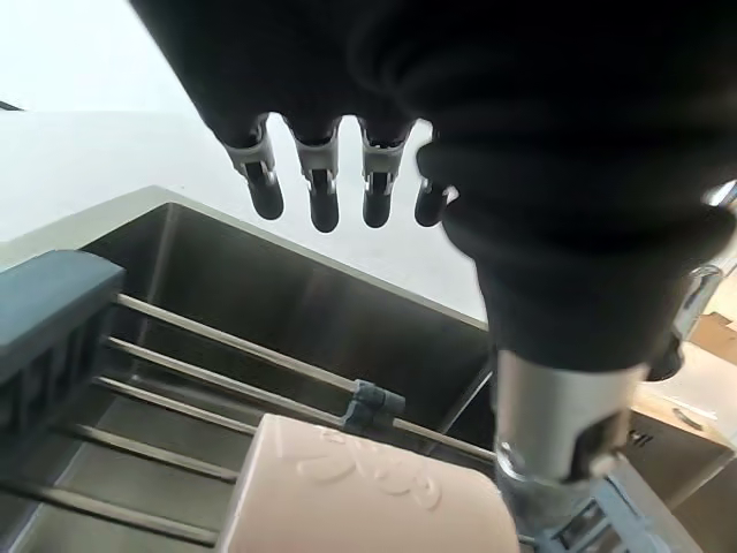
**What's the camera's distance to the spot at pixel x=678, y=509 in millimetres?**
approx. 466 mm

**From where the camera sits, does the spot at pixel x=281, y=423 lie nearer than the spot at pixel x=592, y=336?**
no

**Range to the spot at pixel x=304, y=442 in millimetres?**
approx. 150 mm

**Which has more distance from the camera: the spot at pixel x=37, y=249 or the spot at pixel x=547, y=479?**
the spot at pixel x=37, y=249

